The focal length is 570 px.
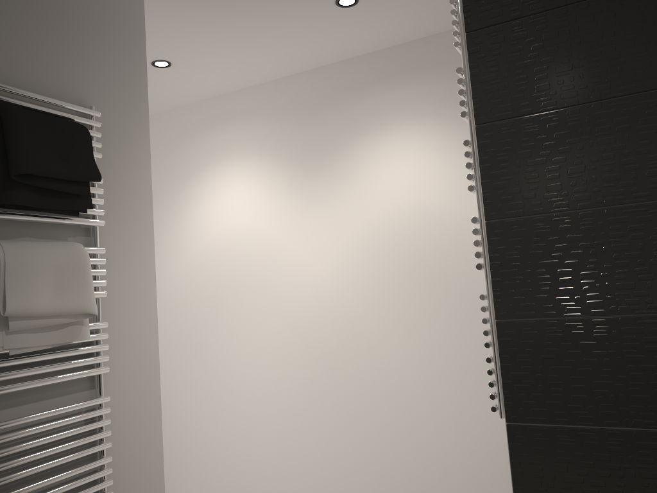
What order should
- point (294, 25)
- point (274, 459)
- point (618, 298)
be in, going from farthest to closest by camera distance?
point (274, 459) > point (294, 25) > point (618, 298)

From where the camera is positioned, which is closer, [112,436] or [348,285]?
[112,436]

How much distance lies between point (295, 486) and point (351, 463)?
399mm

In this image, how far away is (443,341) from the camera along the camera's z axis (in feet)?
9.40

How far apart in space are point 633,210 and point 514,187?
0.98 feet

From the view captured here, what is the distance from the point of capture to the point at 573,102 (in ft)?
5.01

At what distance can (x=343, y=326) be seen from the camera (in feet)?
10.3

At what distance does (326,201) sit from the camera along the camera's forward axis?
3.23m

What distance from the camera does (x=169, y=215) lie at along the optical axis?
3.79 metres

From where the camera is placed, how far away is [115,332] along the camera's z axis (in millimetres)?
1874

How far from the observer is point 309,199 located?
3285 millimetres

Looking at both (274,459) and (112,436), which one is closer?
(112,436)

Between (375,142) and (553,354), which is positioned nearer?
(553,354)

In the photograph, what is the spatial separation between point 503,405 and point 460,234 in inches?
54.1

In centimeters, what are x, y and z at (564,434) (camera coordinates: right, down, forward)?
(62, 54, 149)

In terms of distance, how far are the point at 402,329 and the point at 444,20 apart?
5.19 ft

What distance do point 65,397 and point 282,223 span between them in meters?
1.83

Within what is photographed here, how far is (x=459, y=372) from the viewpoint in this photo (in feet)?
9.25

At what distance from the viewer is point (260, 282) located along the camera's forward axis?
3.41 meters

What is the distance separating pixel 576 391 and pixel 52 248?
1.49 meters

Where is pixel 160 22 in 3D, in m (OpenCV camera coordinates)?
(-0.78, -0.95, 2.64)

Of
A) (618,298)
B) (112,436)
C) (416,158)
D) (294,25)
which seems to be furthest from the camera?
(416,158)

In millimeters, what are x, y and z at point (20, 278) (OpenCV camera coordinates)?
(-819, 134, 1510)
